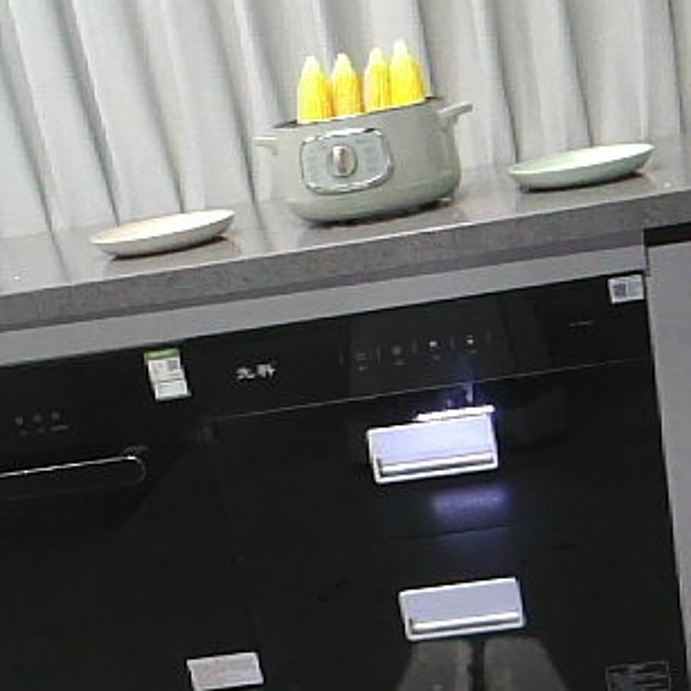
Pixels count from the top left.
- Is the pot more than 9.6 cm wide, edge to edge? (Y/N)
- Y.
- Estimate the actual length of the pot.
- 23 cm.
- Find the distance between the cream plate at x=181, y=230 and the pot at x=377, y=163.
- 28 cm.
